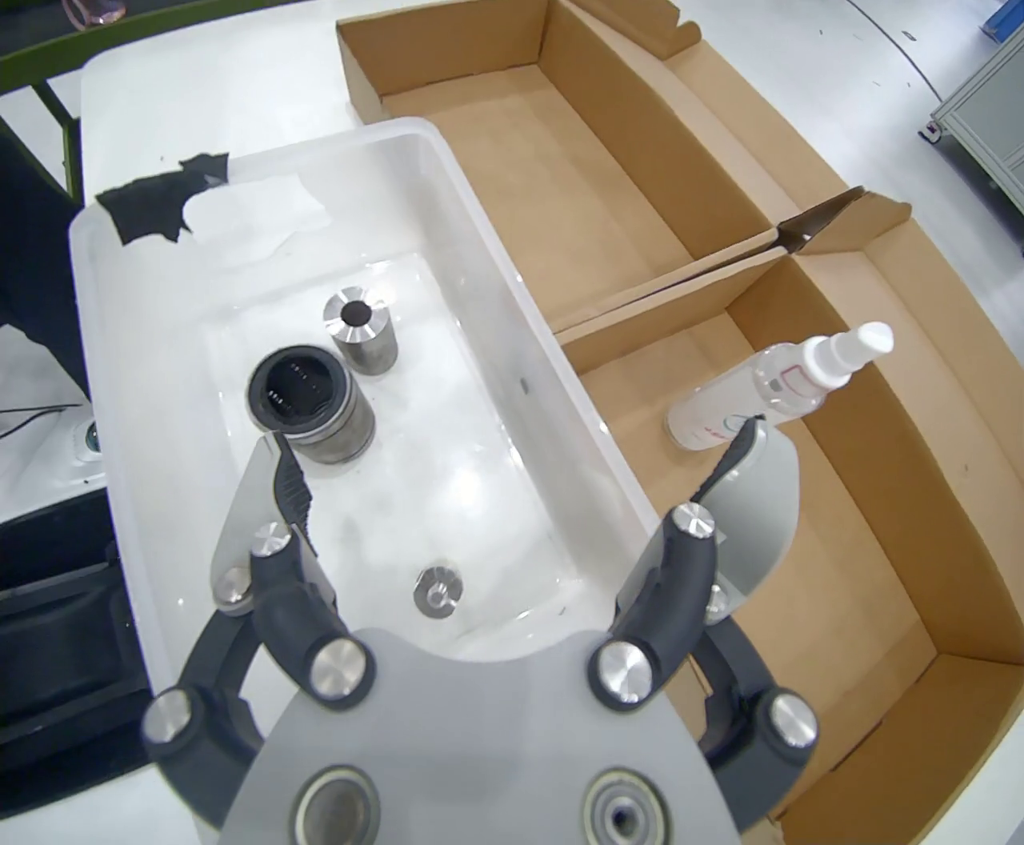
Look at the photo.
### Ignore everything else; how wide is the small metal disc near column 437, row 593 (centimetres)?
2.2 centimetres

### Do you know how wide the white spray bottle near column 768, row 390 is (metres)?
0.039 metres

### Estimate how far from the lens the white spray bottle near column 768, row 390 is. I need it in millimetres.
186 millimetres

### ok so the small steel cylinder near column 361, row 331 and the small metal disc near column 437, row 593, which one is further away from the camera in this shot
The small steel cylinder

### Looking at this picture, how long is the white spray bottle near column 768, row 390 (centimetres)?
13.5 centimetres

